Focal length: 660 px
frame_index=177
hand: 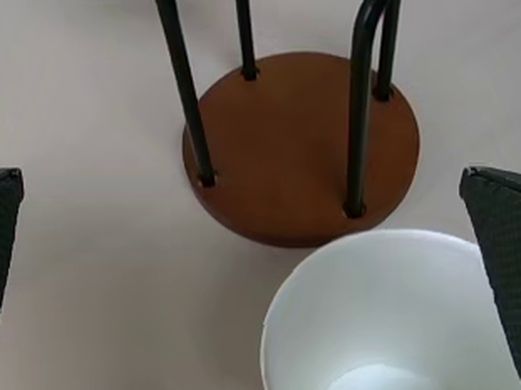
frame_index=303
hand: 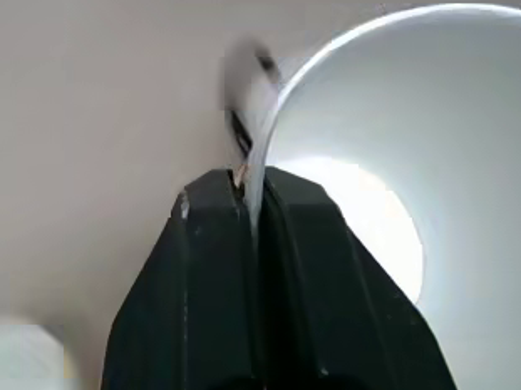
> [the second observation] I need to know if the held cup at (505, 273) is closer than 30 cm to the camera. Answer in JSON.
{"answer": true}
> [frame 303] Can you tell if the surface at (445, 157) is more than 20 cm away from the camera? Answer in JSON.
{"answer": false}
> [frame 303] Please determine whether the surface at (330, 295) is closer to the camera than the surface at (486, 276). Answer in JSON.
{"answer": true}
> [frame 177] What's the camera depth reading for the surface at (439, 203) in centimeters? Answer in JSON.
{"answer_cm": 28.6}
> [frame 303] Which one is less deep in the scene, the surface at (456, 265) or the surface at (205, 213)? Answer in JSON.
{"answer": "surface at (205, 213)"}
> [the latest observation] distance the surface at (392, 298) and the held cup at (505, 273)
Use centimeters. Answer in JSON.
{"answer_cm": 7.4}
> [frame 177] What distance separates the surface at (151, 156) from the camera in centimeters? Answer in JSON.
{"answer_cm": 31.0}
